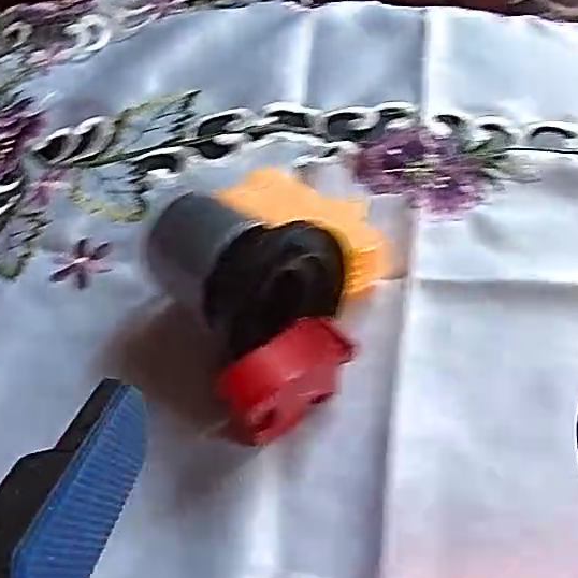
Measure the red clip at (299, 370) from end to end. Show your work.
Real size ≈ 4.4 cm
Opposite edges: (231, 416), (348, 338)
Size in pixels = √((348 - 231)² + (416 - 338)²) = 141 px
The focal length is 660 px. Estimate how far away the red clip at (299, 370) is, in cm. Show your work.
Depth = focal length · real size / size in pixels = 660 · 4.4 / 141 = 20.6 cm
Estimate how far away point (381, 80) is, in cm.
34.4
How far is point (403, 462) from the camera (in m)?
0.204
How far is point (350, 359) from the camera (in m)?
0.212
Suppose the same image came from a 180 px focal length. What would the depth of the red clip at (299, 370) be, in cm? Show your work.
Depth = focal length · real size / size in pixels = 180 · 4.4 / 141 = 5.6 cm
